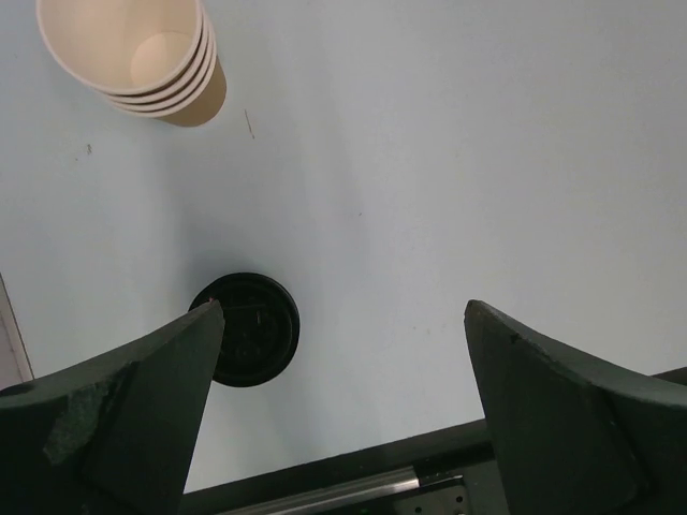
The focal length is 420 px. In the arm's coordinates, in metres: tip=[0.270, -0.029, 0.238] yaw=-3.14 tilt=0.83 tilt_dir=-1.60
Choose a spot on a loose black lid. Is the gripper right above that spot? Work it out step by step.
Loose black lid: pixel (251, 327)
Spot straight below the gripper: (337, 267)
Gap right in the image ≈ -0.072 m
Gap up in the image ≈ -0.048 m
Image right, in the arm's axes = (cos(yaw), sin(yaw)) = (cos(-3.14), sin(-3.14)) = (-1.000, -0.002)
Image up, in the arm's axes = (-sin(yaw), cos(yaw)) = (0.002, -1.000)
Move = gap right × image right + gap up × image up = -0.072 × (-1.000, -0.002) + (-0.048) × (0.002, -1.000) = (0.072, 0.048) m
Target = tip + move = (0.270, -0.029) + (0.072, 0.048) = (0.342, 0.019) m
Distance to move = √(0.072² + 0.048²) = 0.087 m
Lined up (within 0.02 m)? 0.087 ≥ 0.02, so no
